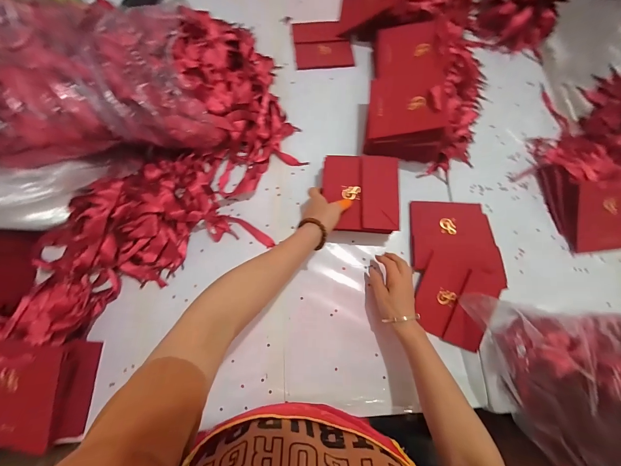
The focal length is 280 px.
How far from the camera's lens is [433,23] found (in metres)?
0.580

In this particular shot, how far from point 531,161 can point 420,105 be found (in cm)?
29.4

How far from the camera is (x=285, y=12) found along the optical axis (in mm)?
672

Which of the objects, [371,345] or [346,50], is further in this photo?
[346,50]

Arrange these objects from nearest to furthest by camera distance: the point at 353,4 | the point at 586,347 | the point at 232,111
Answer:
the point at 586,347 < the point at 232,111 < the point at 353,4

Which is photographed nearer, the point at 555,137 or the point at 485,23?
the point at 555,137

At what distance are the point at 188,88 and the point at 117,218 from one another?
0.261 metres

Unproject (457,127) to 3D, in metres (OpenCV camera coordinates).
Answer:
(0.277, -0.200, 0.520)

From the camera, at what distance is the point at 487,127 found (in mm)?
612

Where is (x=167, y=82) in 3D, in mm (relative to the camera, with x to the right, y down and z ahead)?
(-243, -256, 469)

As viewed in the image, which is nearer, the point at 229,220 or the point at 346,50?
the point at 229,220

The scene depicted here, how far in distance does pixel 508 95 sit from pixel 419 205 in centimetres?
34.5

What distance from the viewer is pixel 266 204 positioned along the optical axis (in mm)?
556

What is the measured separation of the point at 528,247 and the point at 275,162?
21.09 inches

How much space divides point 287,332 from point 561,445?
436mm

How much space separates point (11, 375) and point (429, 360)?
1.952ft

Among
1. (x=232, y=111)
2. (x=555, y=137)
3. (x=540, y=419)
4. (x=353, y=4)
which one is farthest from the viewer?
(x=353, y=4)

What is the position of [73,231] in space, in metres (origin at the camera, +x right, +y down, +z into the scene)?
(-0.420, -0.003, 0.489)

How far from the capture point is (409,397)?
47.5 centimetres

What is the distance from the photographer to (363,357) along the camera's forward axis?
490mm

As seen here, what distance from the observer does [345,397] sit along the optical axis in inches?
18.46

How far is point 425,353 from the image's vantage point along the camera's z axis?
1.354 ft

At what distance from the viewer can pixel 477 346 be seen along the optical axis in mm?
497
